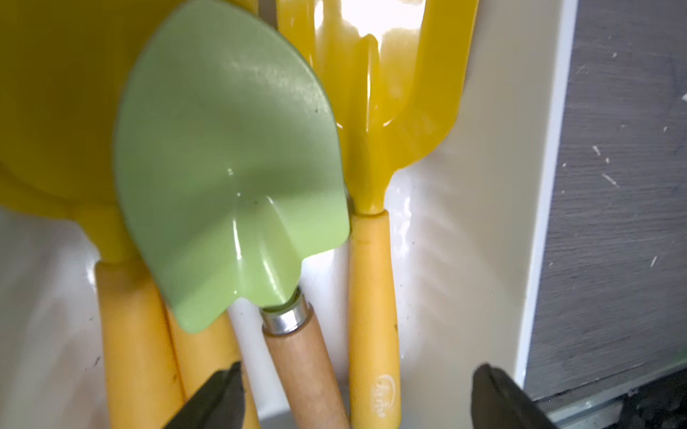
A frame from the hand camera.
Relative to the white storage box located at (545, 158), how far back does the surface at (575, 118) sit, in inches? Round it. Format: JSON -> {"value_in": 4}
Looking at this photo, what's the depth of the green shovel located at (228, 158), in inches? Round it. Format: JSON -> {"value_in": 4}
From where the camera stands, is the surface at (158, 76) or the surface at (563, 412) closer? Format: JSON -> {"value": "surface at (158, 76)"}
Order the surface at (595, 425) and the surface at (475, 404) by distance to the camera: which is closest? Format: JSON -> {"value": "surface at (475, 404)"}
What is the depth value of the surface at (212, 226), in inches? Round it. Format: JSON -> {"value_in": 4}
